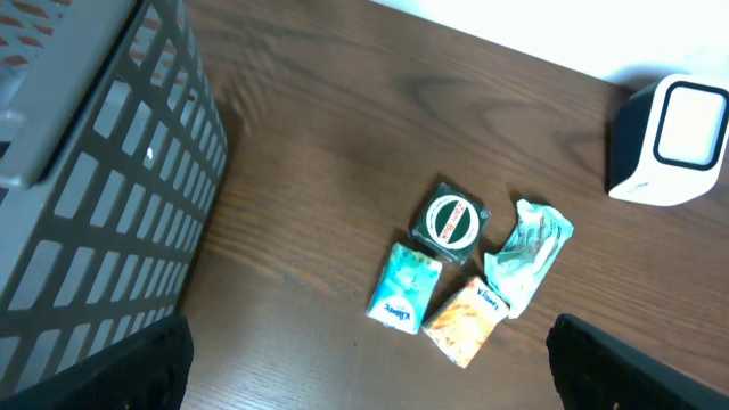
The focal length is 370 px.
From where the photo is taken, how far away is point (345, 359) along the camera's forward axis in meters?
0.363

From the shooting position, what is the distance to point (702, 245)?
0.430 m

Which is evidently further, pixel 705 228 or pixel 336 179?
pixel 705 228

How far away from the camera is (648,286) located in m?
0.412

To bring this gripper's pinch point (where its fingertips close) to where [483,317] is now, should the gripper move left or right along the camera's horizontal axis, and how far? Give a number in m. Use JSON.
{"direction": "right", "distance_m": 0.112}

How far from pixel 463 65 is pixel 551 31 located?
0.104m

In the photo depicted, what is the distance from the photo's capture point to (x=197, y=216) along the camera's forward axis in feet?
1.024

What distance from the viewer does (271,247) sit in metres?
0.380

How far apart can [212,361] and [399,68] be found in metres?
0.375

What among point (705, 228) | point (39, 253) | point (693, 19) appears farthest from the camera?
point (705, 228)

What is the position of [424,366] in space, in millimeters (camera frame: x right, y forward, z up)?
(57, 369, -161)

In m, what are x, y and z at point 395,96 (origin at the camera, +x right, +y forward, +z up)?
(0.033, 0.434, 0.128)

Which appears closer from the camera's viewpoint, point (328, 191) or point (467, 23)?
point (328, 191)

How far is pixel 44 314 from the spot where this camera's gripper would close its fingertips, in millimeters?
138

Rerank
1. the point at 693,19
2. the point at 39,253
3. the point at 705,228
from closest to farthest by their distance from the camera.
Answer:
the point at 39,253
the point at 693,19
the point at 705,228

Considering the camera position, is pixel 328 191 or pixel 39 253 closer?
pixel 39 253

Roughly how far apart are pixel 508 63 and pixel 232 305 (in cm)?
42.6

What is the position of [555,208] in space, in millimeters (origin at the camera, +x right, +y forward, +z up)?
(215, 422, -4)

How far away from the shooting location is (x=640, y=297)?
409 millimetres

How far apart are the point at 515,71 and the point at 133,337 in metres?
0.486

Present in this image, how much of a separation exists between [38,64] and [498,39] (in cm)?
46.2

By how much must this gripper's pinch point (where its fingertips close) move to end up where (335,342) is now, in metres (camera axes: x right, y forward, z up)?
(-0.031, 0.270, -0.102)

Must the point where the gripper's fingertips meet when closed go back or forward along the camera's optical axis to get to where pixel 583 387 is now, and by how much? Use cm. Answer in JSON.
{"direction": "back", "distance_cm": 1.8}

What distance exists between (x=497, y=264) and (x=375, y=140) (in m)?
0.186

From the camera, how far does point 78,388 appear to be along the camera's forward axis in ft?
0.211

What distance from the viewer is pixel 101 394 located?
6.9 cm

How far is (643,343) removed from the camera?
39.7 centimetres
